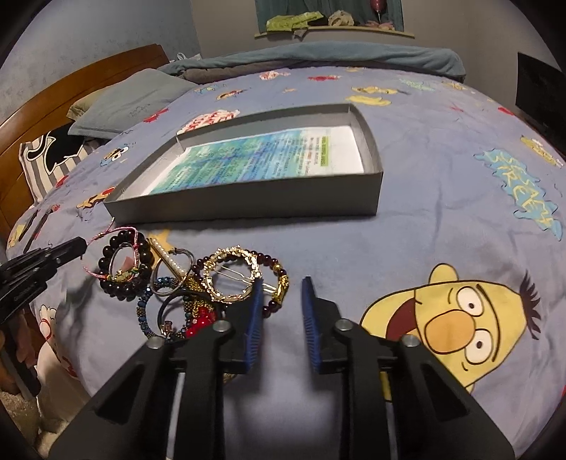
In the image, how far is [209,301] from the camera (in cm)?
13.6

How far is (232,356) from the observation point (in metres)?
0.065

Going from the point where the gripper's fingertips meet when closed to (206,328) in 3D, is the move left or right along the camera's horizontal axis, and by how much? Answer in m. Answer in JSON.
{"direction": "left", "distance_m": 0.030}

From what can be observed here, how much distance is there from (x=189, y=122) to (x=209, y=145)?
0.794 ft

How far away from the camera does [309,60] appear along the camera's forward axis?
34.58 inches

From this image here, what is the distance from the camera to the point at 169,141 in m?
0.313

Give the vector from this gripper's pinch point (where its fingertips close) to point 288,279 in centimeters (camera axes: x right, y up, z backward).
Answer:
(0.4, 0.7, -0.3)

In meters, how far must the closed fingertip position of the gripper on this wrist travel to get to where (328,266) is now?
0.032

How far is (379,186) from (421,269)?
0.195 ft

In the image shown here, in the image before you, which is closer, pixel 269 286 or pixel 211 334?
pixel 211 334

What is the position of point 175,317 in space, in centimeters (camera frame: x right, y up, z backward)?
(-7.9, -6.4, -14.2)

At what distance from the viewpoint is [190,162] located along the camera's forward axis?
29.2cm

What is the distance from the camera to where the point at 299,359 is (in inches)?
4.15

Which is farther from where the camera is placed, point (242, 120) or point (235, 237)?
point (242, 120)

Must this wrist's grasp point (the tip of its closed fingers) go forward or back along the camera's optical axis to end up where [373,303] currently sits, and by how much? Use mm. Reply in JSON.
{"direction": "back", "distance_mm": 19}

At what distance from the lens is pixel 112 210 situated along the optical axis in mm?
203

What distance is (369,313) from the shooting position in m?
0.108

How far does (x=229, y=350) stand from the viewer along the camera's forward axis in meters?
0.068

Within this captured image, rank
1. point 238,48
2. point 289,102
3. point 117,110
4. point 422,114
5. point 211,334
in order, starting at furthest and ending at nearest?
1. point 238,48
2. point 117,110
3. point 289,102
4. point 422,114
5. point 211,334

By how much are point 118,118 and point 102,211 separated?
0.696 m

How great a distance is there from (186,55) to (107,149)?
1.738 meters

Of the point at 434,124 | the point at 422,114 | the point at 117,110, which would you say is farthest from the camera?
the point at 117,110

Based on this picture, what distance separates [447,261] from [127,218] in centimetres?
30.1

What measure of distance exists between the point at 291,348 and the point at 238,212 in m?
0.107

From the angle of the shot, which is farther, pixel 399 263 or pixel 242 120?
pixel 242 120

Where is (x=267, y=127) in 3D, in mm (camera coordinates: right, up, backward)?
(-19, 154, -294)

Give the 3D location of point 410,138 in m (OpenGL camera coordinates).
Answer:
(0.168, 0.120, -0.225)
